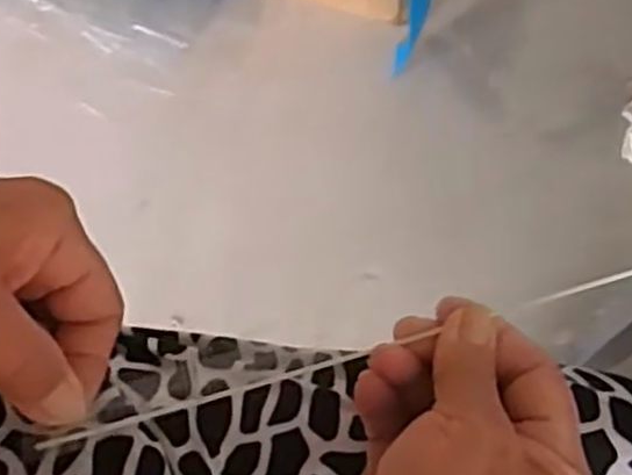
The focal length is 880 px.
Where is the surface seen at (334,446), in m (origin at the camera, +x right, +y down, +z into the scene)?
(0.007, 0.076, 0.318)

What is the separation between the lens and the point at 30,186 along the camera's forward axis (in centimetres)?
28.2

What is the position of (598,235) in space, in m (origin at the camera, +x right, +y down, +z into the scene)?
(0.290, -0.002, 0.891)

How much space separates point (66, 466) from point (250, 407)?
66mm

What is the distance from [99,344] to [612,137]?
28.36 inches

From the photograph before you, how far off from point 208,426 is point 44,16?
0.45 m

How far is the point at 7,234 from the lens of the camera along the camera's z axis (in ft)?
0.87

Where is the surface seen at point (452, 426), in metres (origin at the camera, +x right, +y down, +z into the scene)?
(0.041, 0.057, 0.259)

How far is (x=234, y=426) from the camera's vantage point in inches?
12.55

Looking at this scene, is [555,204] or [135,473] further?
[555,204]

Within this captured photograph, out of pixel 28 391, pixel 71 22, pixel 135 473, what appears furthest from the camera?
pixel 71 22

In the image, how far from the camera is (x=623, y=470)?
1.054 ft

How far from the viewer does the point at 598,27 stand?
92.3 cm

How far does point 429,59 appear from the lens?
939 mm

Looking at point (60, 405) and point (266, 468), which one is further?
point (266, 468)

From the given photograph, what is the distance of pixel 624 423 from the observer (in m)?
0.33

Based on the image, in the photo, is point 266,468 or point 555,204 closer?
point 266,468

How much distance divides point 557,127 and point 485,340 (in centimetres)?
65.9

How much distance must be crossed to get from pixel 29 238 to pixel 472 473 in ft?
0.49

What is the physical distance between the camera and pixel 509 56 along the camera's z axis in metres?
0.93

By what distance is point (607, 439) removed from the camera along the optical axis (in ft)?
1.07

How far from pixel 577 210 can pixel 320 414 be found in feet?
2.10

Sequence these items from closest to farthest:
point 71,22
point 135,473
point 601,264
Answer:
point 135,473
point 71,22
point 601,264
